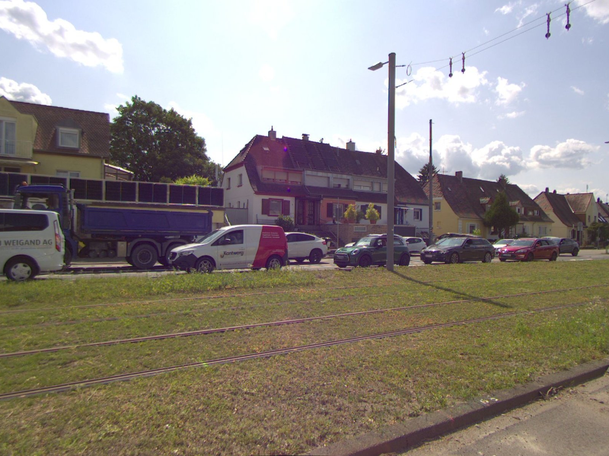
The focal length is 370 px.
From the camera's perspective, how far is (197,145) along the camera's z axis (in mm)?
44174

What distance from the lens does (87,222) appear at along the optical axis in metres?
14.5

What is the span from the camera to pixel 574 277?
13.8 meters

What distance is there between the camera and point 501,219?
47.8 m

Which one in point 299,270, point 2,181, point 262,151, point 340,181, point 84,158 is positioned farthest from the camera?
point 340,181

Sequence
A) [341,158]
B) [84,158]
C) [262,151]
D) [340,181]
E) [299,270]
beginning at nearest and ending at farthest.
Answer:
[299,270] < [84,158] < [262,151] < [340,181] < [341,158]

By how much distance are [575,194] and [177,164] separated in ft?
235

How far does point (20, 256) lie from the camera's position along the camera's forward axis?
9.95m

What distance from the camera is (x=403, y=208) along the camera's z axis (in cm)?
4283

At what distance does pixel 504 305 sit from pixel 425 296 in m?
1.66

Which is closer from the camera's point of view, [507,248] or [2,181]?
[2,181]

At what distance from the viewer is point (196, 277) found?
10242 mm

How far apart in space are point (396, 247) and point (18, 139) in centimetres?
2397

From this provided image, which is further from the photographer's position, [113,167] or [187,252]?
[113,167]

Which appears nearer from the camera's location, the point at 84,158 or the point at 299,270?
the point at 299,270

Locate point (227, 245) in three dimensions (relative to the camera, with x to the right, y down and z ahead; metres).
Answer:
(-2.76, 0.61, 13.21)

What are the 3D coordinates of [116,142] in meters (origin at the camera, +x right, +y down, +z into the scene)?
(-21.26, -9.30, 41.62)

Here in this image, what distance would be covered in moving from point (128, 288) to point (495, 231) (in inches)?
2106

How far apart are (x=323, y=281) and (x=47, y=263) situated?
799cm

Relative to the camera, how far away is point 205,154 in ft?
146

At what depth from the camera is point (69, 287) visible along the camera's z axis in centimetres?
861

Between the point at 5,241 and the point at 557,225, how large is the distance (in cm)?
7458

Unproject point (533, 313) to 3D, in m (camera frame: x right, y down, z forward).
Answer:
(4.52, 1.63, 7.55)
